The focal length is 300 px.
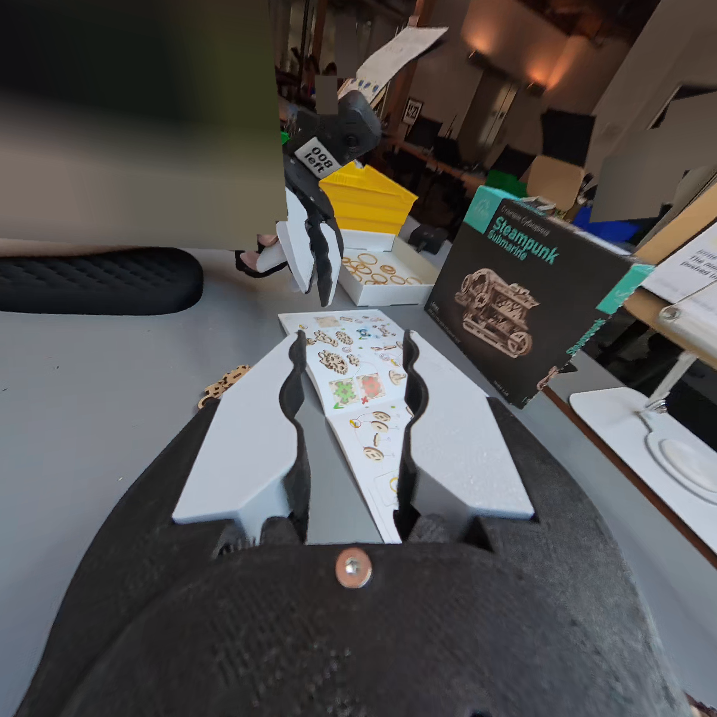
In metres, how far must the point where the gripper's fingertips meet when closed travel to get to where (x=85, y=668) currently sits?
0.130

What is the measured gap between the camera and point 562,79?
4.468 m

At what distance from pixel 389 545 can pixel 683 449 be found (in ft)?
1.542

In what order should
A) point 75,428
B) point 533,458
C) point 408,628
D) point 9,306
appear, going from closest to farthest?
point 408,628 → point 533,458 → point 75,428 → point 9,306

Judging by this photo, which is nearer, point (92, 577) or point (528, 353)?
point (92, 577)

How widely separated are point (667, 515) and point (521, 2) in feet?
22.477

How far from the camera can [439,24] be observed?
14.474ft

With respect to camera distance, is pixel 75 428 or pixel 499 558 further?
pixel 75 428

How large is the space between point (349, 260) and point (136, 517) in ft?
1.628

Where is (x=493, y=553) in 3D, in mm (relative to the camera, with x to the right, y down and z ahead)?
(25, 36, 55)

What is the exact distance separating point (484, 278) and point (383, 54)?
1207 millimetres

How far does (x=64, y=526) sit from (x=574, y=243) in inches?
16.26

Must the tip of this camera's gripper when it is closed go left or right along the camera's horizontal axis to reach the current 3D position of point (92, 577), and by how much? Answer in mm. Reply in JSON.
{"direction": "left", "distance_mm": 45}

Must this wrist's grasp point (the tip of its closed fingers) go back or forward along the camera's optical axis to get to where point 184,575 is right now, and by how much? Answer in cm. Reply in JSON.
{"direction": "back", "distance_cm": 10.0}

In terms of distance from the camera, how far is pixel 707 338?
24.8cm

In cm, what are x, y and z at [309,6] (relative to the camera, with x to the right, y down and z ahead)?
(-75.2, -534.7, 457.0)

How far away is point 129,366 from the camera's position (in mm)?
249

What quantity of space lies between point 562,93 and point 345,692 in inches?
263.00

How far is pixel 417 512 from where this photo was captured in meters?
0.216

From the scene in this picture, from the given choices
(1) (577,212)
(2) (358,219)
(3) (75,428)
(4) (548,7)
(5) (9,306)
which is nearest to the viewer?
(3) (75,428)

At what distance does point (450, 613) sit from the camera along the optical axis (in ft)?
0.148

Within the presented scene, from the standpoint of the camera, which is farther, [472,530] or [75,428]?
[75,428]

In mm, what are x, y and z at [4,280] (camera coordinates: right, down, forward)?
(-302, -66, 256)

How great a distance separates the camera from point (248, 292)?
0.372 meters

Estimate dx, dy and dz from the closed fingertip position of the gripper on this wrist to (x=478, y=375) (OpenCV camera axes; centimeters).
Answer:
(14.8, 3.4, 21.5)

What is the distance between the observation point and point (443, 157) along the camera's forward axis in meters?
2.276

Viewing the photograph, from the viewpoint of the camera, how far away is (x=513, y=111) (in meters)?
4.815
